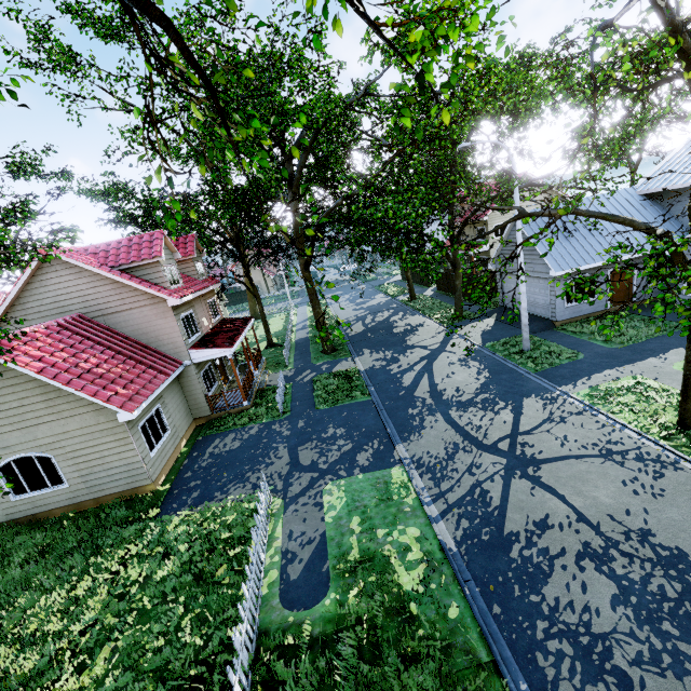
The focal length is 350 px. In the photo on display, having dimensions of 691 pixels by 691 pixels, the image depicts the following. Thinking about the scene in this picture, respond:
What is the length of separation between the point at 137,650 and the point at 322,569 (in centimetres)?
421

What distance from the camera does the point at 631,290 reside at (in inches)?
782

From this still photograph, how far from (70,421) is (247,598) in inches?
355

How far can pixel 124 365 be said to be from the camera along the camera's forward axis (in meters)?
13.7

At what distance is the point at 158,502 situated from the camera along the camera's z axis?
12000 mm

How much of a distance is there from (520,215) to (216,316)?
18.8 m

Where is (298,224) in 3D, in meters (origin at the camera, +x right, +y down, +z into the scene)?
(-2.90, -7.49, 21.31)

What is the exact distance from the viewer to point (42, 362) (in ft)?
37.6

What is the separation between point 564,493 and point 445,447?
12.2 feet

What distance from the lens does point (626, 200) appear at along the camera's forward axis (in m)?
20.8

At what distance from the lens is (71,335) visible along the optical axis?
13.6 meters

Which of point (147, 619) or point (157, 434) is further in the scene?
point (157, 434)

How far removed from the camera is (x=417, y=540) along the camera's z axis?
8711 mm

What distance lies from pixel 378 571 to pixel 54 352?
41.7 ft

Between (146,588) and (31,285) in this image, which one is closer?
(146,588)

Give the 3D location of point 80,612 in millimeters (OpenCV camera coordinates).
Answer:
(-6419, 6471, 8367)

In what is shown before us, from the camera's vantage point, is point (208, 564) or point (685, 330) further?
point (208, 564)

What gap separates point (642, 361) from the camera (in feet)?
47.1

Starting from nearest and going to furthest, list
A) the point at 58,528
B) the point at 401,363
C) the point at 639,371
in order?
the point at 58,528
the point at 639,371
the point at 401,363

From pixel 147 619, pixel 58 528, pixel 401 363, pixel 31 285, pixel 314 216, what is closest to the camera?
pixel 314 216

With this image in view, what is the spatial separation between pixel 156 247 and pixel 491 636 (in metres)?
17.6

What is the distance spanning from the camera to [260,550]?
348 inches

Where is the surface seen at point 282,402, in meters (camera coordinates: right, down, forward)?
(-3.27, 2.93, 17.88)
